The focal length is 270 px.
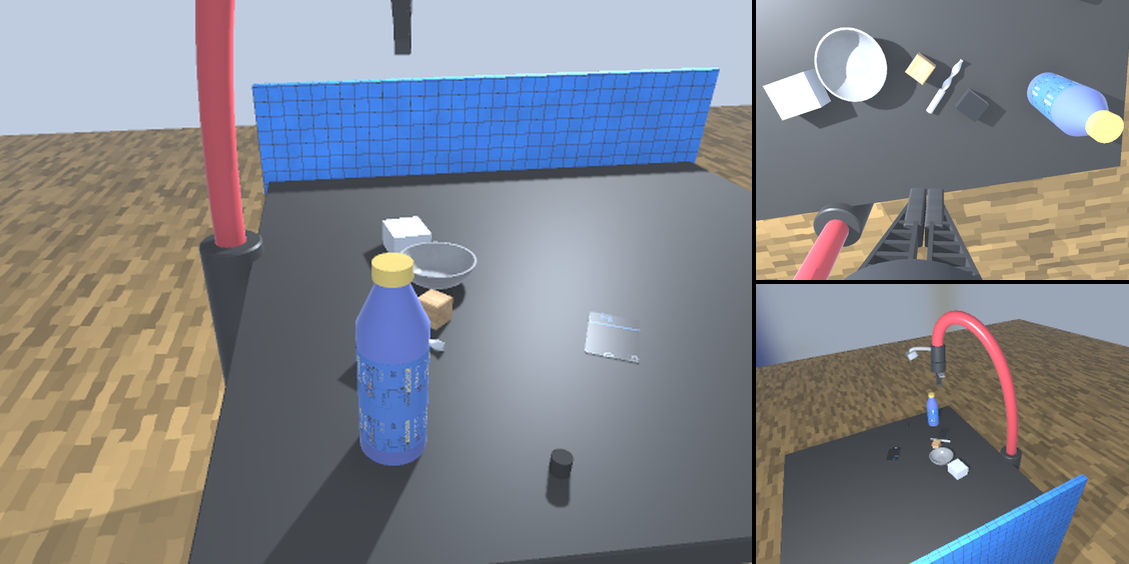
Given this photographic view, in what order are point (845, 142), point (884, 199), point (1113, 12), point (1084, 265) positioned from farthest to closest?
1. point (1084, 265)
2. point (884, 199)
3. point (845, 142)
4. point (1113, 12)

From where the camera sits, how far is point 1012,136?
452 mm

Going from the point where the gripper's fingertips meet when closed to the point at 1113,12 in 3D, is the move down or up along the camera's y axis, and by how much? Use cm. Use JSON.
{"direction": "up", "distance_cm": 21.2}

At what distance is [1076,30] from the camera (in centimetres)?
39.1

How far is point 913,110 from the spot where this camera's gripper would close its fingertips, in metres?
0.30

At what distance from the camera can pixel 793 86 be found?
0.39 meters

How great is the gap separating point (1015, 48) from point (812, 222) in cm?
150.4

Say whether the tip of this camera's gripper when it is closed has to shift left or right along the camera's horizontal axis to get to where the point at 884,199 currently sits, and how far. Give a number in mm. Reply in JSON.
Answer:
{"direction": "left", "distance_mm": 97}

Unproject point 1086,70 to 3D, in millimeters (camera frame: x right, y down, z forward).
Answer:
(218, -106, 412)

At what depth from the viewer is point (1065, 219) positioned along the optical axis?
149.2cm

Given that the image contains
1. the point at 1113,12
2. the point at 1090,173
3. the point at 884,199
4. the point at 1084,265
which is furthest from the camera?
the point at 1084,265

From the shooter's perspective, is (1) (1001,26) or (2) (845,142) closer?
(1) (1001,26)

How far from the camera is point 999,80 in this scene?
1.371 feet

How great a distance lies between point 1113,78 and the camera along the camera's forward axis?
0.42 m

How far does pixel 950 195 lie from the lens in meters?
1.44

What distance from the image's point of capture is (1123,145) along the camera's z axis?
1325 millimetres

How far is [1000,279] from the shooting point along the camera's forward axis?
5.456ft

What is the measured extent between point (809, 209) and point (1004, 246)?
1313mm

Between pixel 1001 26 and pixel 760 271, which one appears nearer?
pixel 1001 26

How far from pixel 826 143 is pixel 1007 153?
0.31 meters

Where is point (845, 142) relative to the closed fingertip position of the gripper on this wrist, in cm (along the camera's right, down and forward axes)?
(-15.6, -2.8, 30.5)

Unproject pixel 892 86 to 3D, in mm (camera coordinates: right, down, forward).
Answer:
(-78, -84, 422)

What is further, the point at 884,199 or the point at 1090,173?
the point at 1090,173

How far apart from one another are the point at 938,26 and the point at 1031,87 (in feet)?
0.54

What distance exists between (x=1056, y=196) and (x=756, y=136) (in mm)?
1376

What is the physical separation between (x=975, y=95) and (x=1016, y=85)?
0.07 meters

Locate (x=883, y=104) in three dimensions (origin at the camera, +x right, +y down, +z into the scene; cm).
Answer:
(-9.3, -5.6, 43.3)
